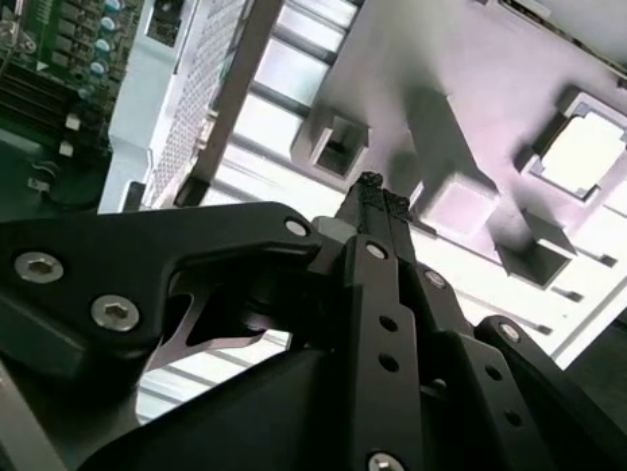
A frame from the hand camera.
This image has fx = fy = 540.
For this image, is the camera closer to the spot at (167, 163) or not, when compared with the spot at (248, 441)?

nope

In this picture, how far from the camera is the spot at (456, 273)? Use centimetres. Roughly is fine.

43 cm

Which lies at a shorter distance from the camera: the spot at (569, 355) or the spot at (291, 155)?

the spot at (291, 155)

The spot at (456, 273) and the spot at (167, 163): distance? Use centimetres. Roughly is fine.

26 cm

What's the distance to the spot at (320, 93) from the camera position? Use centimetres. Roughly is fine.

36 cm

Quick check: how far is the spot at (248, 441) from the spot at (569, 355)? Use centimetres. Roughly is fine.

47 cm

